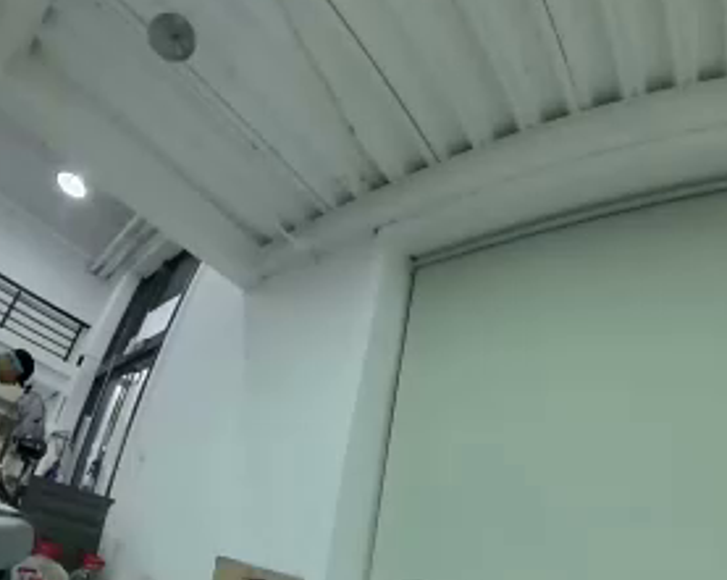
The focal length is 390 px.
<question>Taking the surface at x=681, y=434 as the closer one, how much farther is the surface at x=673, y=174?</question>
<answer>0.51 m more distance.</answer>
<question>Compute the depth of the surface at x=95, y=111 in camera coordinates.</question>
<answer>Maybe 2.09 m.</answer>
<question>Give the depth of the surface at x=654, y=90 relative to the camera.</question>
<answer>It's about 1.47 m away.</answer>
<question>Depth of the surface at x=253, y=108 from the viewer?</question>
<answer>It's 2.01 m away.</answer>
